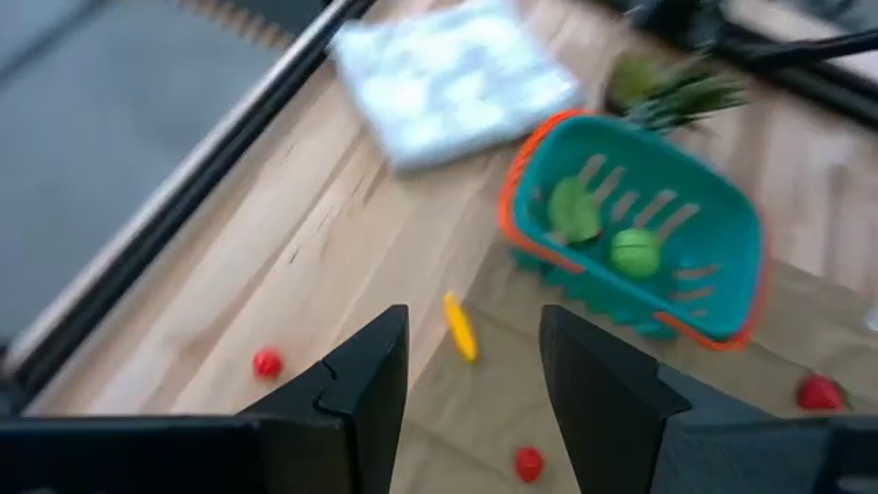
Q: what sideways move puts the gripper in line with the red berry at column 528, row 457 in cm?
A: right 6.3
Q: what sideways move puts the gripper in line with the teal basket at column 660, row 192 in cm?
A: right 21.5
Q: What's the distance from my viewpoint to the teal basket in cm? Number only.
A: 45.8
Q: What's the camera depth reading for the red berry at column 528, row 457 in cm? Number only.
A: 37.3
